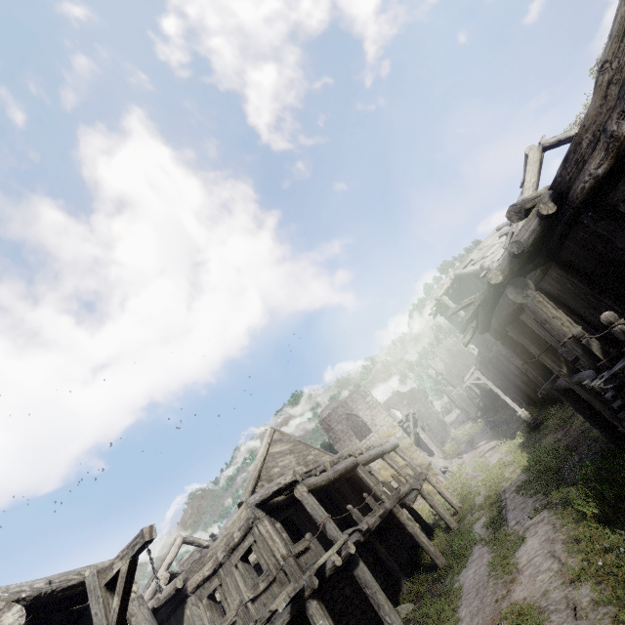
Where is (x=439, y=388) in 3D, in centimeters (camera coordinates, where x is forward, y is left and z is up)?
(5084, -2073, -1231)

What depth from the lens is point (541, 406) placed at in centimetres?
2447

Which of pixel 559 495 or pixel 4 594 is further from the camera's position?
pixel 559 495

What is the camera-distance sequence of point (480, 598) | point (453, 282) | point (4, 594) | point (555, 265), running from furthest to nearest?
1. point (453, 282)
2. point (555, 265)
3. point (480, 598)
4. point (4, 594)

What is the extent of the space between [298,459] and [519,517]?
9.73 m

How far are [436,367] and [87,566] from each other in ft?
184

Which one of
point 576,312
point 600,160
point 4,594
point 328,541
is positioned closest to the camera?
point 600,160

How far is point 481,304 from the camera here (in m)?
8.26

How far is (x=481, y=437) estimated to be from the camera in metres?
31.4

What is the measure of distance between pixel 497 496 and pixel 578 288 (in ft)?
32.6

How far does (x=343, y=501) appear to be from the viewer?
47.7 ft

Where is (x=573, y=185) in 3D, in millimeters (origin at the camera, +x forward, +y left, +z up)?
(6281, -5251, 2562)

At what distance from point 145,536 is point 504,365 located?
27.7 metres

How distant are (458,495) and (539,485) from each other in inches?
475

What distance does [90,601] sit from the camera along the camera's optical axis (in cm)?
480

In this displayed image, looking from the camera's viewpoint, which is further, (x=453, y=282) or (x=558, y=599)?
(x=453, y=282)

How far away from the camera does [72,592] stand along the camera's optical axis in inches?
253

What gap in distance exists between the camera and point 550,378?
975cm

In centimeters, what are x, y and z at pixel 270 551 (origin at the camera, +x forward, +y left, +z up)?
(1073, 146, -820)

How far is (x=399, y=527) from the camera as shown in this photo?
643 inches

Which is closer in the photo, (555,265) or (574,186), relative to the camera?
(574,186)

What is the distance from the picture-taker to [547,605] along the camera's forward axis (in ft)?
17.7

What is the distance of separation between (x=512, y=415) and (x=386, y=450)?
16539mm
